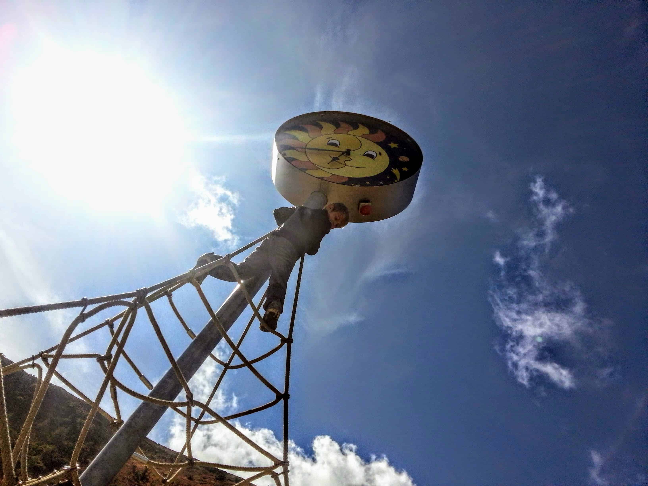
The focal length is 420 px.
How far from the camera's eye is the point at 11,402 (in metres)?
7.09

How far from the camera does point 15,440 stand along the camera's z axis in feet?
21.3

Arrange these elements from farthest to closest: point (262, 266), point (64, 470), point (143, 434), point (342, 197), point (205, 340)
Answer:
1. point (342, 197)
2. point (262, 266)
3. point (205, 340)
4. point (143, 434)
5. point (64, 470)

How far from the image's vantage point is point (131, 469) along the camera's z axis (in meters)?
7.93

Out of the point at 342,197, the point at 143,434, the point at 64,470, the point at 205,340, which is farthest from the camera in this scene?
the point at 342,197

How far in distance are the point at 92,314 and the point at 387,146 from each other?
665 centimetres

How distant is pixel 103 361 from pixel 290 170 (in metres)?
4.41

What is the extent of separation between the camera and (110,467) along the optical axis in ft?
12.1

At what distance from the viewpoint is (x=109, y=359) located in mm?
4504

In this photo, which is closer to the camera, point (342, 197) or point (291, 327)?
point (291, 327)

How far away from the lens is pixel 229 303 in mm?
5215

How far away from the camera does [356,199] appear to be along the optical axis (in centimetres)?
760

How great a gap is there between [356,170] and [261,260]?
10.2 ft

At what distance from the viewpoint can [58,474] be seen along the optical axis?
10.2 ft

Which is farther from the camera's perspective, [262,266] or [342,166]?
[342,166]

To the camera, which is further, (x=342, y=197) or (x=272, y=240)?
(x=342, y=197)

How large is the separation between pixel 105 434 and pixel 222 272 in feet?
21.4

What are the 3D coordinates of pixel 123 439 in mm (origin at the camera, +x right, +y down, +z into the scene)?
(-1834, 1799, 3867)

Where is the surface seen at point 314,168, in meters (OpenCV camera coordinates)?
(-0.18, -1.38, 7.83)

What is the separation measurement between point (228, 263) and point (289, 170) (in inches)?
121

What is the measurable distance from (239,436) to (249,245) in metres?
2.52

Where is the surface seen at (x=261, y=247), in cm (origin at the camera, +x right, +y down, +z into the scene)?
(-86, 6, 583)

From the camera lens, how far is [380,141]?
870 cm
